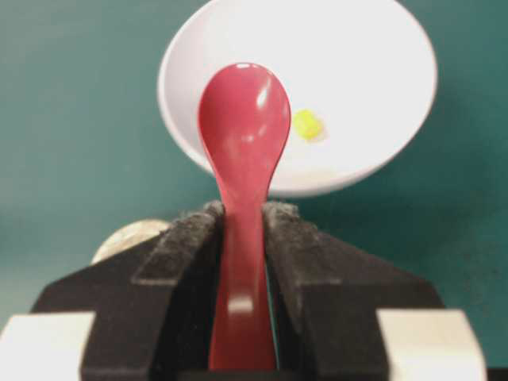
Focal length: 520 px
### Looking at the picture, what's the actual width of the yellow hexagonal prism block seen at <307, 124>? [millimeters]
Somewhere near 20 mm.

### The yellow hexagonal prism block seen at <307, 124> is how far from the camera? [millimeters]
I'd estimate 329 mm.

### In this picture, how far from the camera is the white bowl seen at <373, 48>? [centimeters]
Somewhere near 33.4 cm.

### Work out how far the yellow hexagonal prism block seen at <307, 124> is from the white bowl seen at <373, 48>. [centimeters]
My estimate is 6.6 cm.

